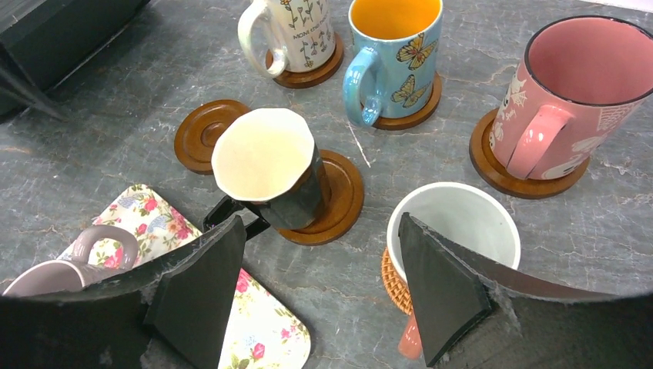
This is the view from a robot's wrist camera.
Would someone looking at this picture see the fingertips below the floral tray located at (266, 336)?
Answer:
No.
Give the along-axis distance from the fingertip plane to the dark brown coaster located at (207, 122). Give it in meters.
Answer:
0.258 meters.
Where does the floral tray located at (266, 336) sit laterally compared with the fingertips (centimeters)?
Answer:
5.4 centimeters to the left.
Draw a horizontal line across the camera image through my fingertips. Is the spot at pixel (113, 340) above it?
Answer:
No.
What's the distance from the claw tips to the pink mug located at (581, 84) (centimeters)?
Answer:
27.6 centimeters.
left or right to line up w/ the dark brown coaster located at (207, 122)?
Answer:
Left.
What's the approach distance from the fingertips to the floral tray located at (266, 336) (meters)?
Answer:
0.005 meters.
